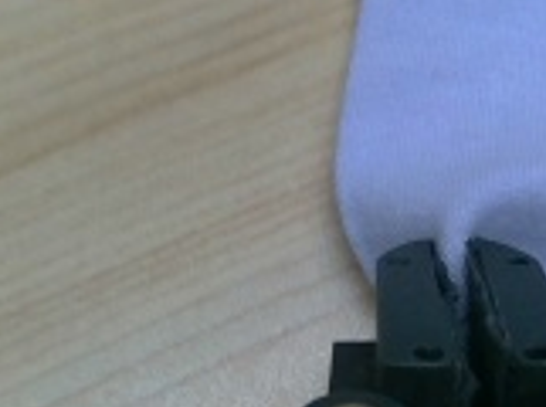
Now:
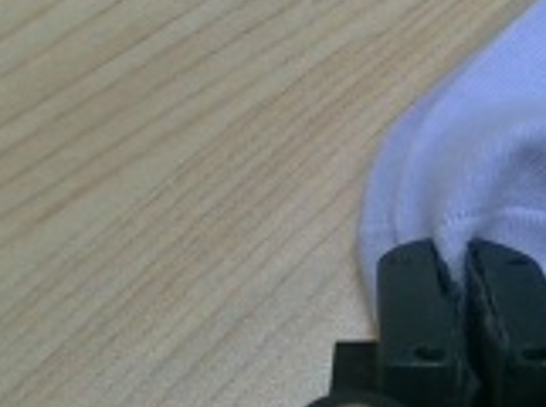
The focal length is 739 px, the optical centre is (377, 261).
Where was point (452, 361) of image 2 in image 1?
on the gripper
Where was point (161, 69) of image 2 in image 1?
out of view
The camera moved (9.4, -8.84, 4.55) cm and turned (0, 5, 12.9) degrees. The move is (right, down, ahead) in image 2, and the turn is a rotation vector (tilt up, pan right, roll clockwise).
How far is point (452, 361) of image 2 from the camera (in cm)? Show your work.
Match in image 1: it moves with the camera, so can't triangulate
Estimated depth ≈ 7.4 cm
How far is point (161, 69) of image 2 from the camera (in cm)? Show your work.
Match in image 1: out of view, so can't triangulate
Estimated depth ≈ 13.5 cm
